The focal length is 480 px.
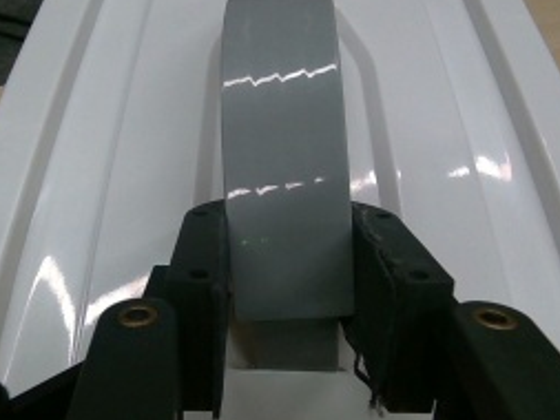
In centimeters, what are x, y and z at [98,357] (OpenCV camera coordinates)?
(-2.4, 1.9, 6.1)

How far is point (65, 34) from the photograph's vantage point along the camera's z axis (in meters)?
0.26

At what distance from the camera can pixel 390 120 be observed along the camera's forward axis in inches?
10.43

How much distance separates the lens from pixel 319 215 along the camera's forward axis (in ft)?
0.36

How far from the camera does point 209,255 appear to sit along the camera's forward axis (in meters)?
0.09

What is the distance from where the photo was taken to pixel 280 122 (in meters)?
0.11

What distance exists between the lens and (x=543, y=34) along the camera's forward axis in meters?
0.39

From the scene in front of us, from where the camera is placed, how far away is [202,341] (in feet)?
0.26

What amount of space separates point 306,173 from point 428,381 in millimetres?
50

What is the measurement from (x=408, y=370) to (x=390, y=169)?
176 mm

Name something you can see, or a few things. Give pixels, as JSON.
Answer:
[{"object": "lid", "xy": [109, 153]}]

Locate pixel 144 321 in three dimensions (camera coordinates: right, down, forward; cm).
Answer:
(-2.0, 1.7, 7.0)

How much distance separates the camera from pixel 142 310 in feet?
0.24
